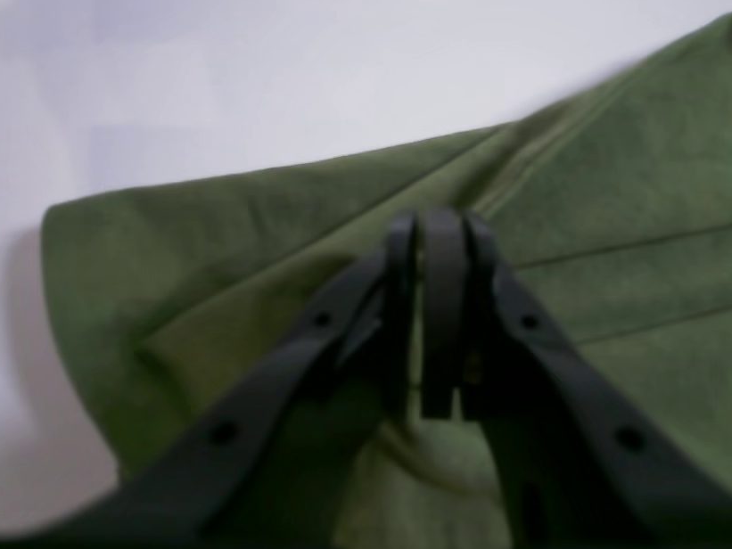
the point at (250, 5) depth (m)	0.178
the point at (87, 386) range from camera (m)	0.146
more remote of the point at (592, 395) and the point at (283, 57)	point at (283, 57)
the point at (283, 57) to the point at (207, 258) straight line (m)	0.074
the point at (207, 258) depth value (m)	0.157
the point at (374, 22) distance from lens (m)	0.172
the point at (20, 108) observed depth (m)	0.179
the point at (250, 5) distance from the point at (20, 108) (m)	0.085
